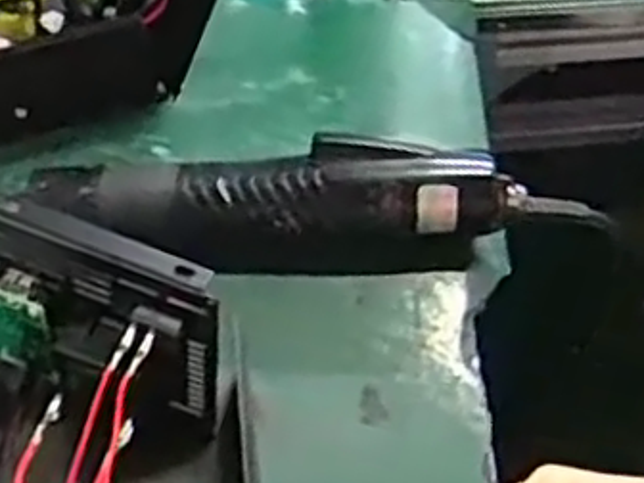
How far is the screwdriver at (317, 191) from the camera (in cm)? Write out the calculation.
Opposite edges: (27, 188), (610, 225)
Actual size across the line of sight ≈ 25.3 cm
Size in the image = sqrt((610 - 27)^2 + (225 - 188)^2) = 584 px
Focal length ≈ 1130 px
Distance from the camera = focal length * actual size / size in the image = 1130 * 25.3 / 584 = 49.0 cm
